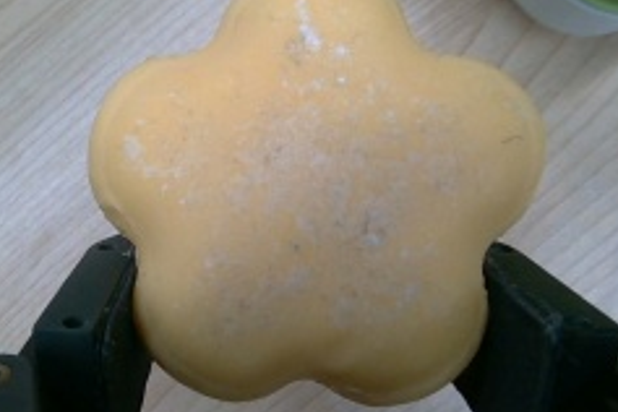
Width-wise, the orange flower-shaped soap at (x=319, y=155) comes in at 61 millimeters.
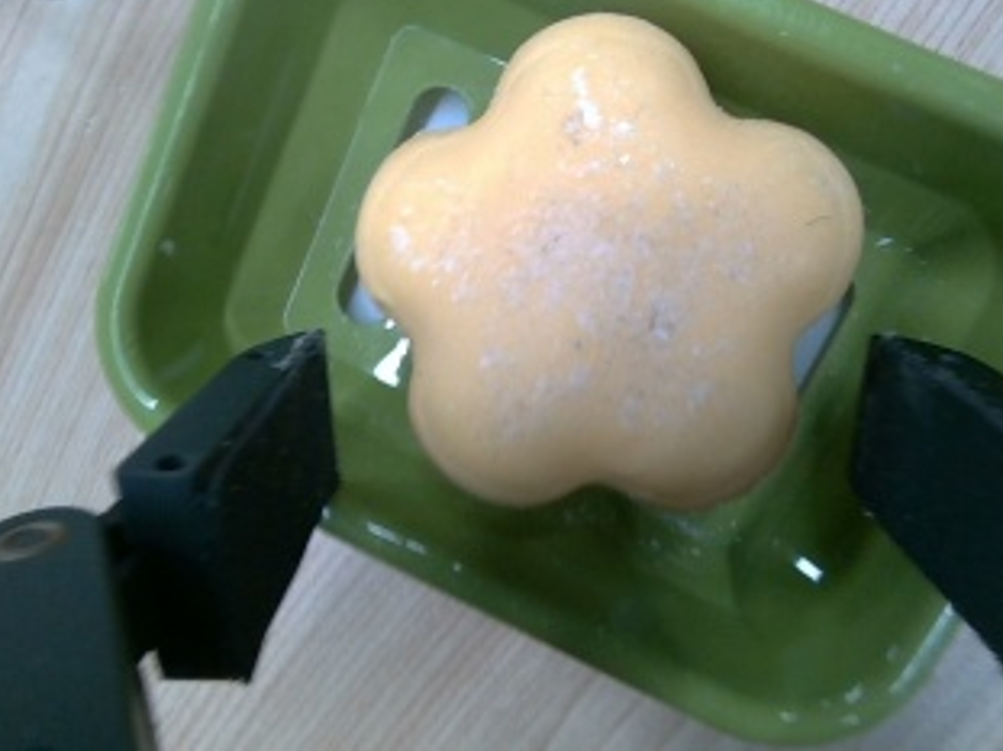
Width-wise, the flower-shaped orange soap at (x=611, y=236) comes in at 57 millimeters.
